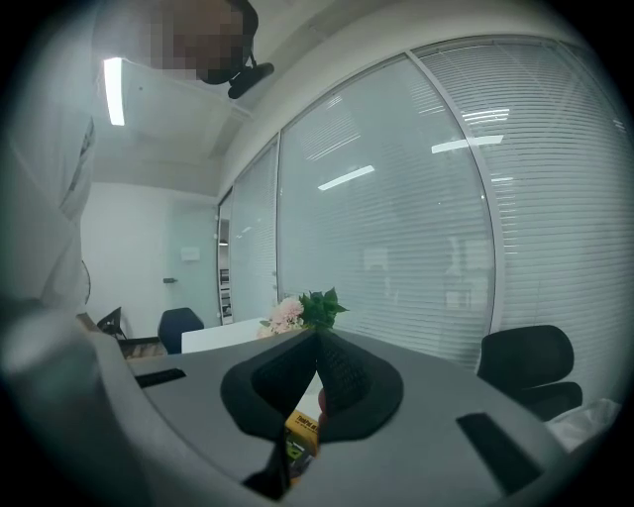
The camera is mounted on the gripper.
(1) How far does the camera sit from pixel (197, 181) in m? Roughly is fine. Just the number.
Solution: 2.0
(2) Not the pixel distance, the real one: how far is pixel (197, 181) from pixel (203, 250) in m? Roughly is fine. Just the number.
Solution: 1.2
(3) So how far is pixel (199, 227) from pixel (328, 305) in m? Roughly is fine. Just the number.
Solution: 2.6
(4) Identify the one closer to the camera: pixel (335, 261) or pixel (203, 250).
Solution: pixel (335, 261)
(5) What is the depth value of pixel (328, 305) in m? Roughly is fine. Just the number.
Solution: 0.4
(6) How far from pixel (335, 261) is pixel (242, 159) in m? Roughly is fine. Just the number.
Solution: 1.8
(7) what depth is pixel (242, 159) at
I need it in m. Roughly is fine. Just the number.
Solution: 1.6
(8) Please report the distance between the lens and pixel (408, 232). I need it in m. Roughly is fine. Just the number.
Solution: 0.5
